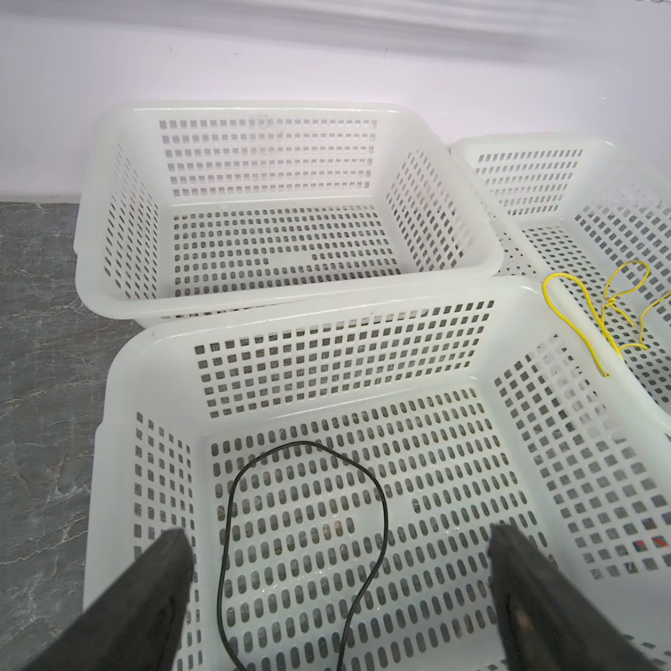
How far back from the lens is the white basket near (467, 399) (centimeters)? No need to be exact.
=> Around 37 cm
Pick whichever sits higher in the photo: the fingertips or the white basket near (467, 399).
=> The white basket near (467, 399)
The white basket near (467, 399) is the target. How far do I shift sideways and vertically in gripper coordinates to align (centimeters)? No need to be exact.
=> Right 14 cm, then down 13 cm
